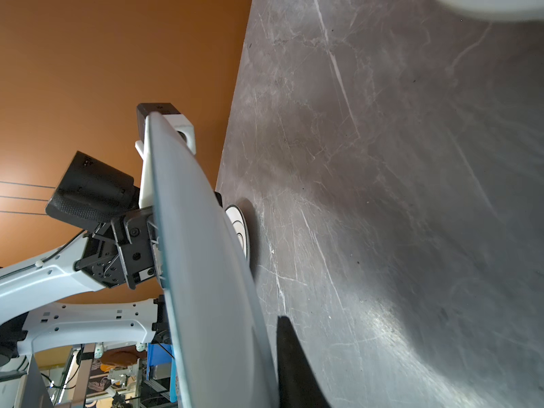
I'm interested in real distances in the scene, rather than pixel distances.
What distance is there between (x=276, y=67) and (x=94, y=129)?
49.0 cm

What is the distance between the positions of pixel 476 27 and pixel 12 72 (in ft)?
2.615

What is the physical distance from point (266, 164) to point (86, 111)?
0.493m

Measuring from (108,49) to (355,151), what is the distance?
0.631 m

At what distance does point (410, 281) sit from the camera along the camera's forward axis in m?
0.187

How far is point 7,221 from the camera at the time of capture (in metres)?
0.550

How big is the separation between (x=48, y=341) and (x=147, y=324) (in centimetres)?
14.7

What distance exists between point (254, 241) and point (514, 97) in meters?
0.361

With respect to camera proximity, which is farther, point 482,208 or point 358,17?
point 358,17

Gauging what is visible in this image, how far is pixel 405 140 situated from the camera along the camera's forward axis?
20.0 centimetres

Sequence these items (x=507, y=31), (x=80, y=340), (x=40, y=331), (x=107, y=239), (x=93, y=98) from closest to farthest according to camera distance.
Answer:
(x=507, y=31)
(x=107, y=239)
(x=40, y=331)
(x=80, y=340)
(x=93, y=98)

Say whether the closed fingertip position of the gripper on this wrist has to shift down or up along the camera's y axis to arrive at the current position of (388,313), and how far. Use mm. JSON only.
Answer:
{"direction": "down", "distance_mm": 37}

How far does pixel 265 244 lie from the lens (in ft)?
1.283

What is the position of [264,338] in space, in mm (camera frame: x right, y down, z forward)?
(-3, 41, 77)

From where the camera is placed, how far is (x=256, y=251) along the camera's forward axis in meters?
0.417

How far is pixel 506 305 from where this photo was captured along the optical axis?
141 millimetres

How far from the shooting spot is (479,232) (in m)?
0.154

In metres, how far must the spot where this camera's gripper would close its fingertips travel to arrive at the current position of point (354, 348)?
0.171

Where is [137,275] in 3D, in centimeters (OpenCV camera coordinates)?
(-12.7, 6.3, 21.0)

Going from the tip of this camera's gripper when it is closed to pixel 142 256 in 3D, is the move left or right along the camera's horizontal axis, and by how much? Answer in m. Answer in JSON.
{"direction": "left", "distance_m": 0.112}

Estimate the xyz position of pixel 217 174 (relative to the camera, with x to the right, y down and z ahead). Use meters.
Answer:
(-0.177, -0.089, 0.725)

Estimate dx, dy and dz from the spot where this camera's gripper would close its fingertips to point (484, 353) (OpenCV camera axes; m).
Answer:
(0.134, 0.036, 0.052)

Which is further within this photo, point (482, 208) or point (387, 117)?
point (387, 117)

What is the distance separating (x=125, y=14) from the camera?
0.514 m

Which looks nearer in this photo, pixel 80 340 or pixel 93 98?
pixel 80 340

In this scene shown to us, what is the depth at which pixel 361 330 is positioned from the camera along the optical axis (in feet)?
0.715

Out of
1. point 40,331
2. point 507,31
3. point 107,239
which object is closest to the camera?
point 507,31
